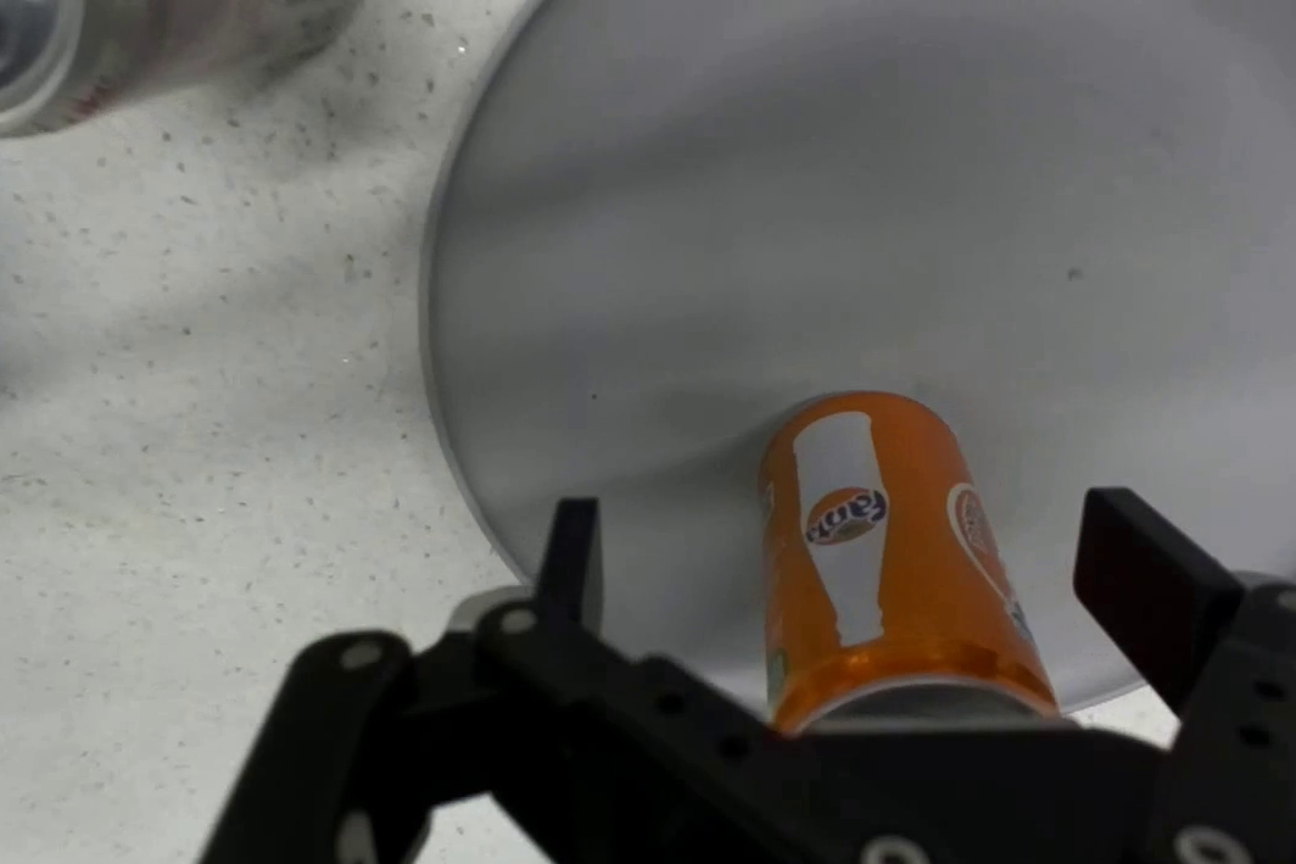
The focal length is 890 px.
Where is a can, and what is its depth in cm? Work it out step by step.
Position in the image: (891, 548)
Edge pixels: (767, 565), (998, 551)
Apparent size = sqrt((998 - 767)**2 + (565 - 551)**2) = 231 px
Actual size ~ 5.2 cm
Depth = focal length * actual size / apparent size = 890 * 5.2 / 231 = 20.0 cm
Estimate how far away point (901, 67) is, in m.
0.205
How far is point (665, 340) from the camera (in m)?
0.242
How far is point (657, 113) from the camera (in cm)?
21.1
